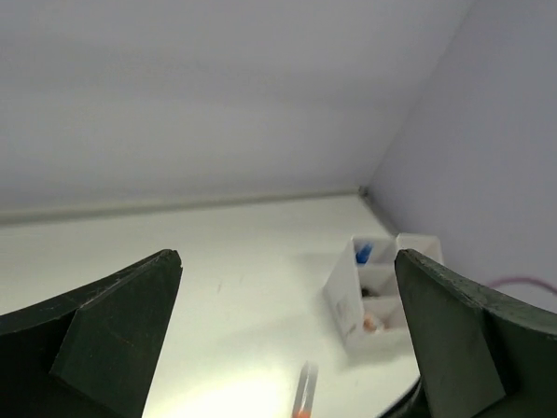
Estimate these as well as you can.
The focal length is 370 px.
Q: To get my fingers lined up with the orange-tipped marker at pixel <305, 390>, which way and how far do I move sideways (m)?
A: right 0.012 m
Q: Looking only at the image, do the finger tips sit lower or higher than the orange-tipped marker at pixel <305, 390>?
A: higher
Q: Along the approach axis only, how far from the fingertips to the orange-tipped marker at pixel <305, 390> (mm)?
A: 54 mm
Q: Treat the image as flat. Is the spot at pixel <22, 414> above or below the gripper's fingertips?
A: below
